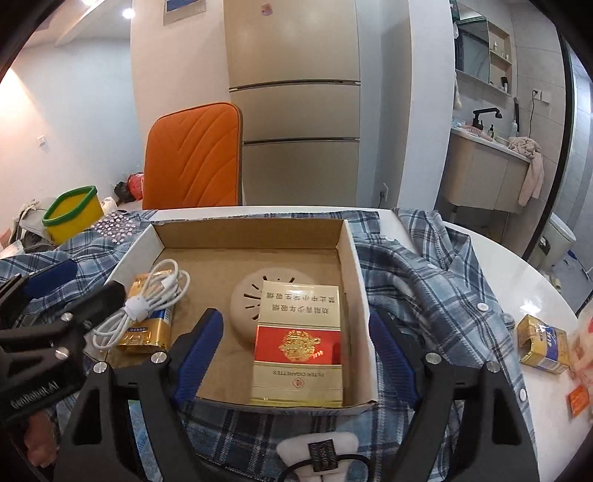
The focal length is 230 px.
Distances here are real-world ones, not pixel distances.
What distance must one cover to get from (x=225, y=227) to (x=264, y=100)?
75.3cm

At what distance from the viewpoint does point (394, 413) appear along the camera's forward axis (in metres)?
0.118

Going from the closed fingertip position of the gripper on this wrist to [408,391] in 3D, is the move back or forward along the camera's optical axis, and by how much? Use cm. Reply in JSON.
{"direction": "back", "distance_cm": 6.8}

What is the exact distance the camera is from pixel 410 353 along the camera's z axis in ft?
0.242

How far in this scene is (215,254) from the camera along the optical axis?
0.853ft

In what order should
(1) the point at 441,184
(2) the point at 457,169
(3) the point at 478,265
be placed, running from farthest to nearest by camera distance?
(1) the point at 441,184 → (2) the point at 457,169 → (3) the point at 478,265

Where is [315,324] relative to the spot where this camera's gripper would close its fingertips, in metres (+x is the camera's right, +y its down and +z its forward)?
(0.012, 0.012, 0.015)

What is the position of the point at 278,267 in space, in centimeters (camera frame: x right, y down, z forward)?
(-1.7, 1.7, 21.7)

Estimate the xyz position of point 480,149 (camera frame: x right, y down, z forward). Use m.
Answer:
(0.961, -0.522, 0.809)

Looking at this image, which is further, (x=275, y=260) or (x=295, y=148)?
(x=295, y=148)

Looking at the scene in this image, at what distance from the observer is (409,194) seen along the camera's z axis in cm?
104.6

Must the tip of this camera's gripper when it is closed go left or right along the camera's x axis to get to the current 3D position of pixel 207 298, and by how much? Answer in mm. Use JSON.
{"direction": "left", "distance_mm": 89}

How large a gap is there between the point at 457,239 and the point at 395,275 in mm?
131

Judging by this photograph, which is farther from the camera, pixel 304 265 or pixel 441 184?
pixel 441 184

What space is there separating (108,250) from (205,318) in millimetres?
300

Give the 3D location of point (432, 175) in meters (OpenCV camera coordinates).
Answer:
(0.692, -0.377, 0.961)

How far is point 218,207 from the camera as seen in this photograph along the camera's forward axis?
37.1cm

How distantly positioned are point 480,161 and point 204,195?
1.303 meters

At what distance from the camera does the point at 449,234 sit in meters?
0.255

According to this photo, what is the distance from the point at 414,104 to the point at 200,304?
42.83 inches

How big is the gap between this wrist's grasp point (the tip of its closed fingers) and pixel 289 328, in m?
0.020

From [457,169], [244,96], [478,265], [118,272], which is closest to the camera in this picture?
[118,272]

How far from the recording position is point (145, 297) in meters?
0.166

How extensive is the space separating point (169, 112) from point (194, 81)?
281mm

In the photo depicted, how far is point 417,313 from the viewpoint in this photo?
0.161 m

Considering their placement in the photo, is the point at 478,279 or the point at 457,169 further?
the point at 457,169

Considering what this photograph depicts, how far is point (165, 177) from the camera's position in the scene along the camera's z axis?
460 mm
